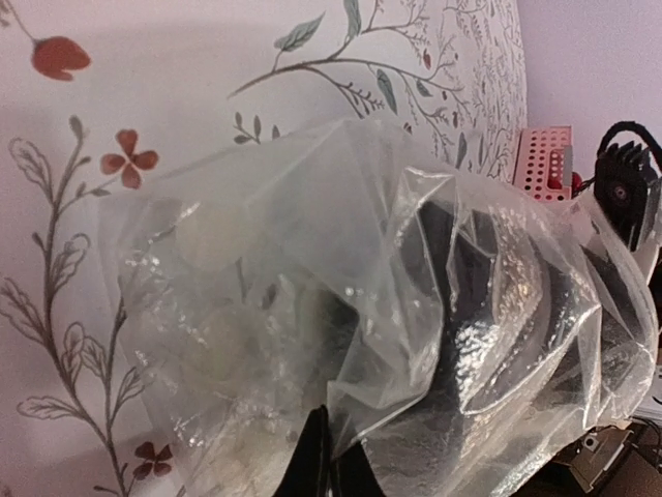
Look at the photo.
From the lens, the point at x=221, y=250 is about 9 centimetres away.
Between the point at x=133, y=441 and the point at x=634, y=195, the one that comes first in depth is the point at x=133, y=441.
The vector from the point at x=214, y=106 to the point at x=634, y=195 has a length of 19 centimetres.
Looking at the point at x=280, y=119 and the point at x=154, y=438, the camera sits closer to the point at x=154, y=438.
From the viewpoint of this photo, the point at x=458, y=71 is 21 centimetres away.
